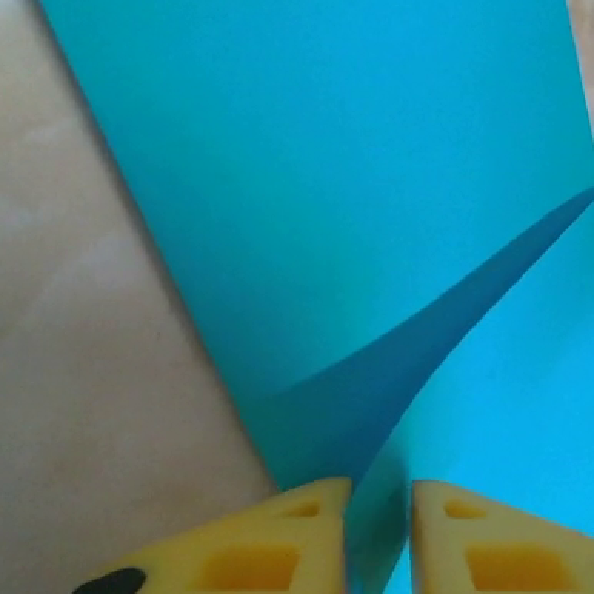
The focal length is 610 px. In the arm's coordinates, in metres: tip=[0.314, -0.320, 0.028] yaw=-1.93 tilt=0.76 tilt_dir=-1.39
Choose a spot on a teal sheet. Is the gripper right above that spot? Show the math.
Teal sheet: pixel (357, 114)
Going straight down, the gripper lands at: (345, 488)
Offset right in the picture ≈ 0.001 m
Offset up in the picture ≈ 0.061 m
Picture right, in the arm's axes = (cos(yaw), sin(yaw)) = (cos(-1.93), sin(-1.93)) = (-0.352, -0.936)
Picture up, in the arm's axes = (-sin(yaw), cos(yaw)) = (0.936, -0.352)
Move = offset right × picture right + offset up × picture up = 0.001 × (-0.352, -0.936) + 0.061 × (0.936, -0.352) = (0.057, -0.022) m
New position = tip + move = (0.314, -0.320) + (0.057, -0.022) = (0.371, -0.342) m
Length of the move = √(0.057² + (-0.022)²) = 0.061 m
Lined up (within 0.02 m)? 0.061 ≥ 0.02, so no
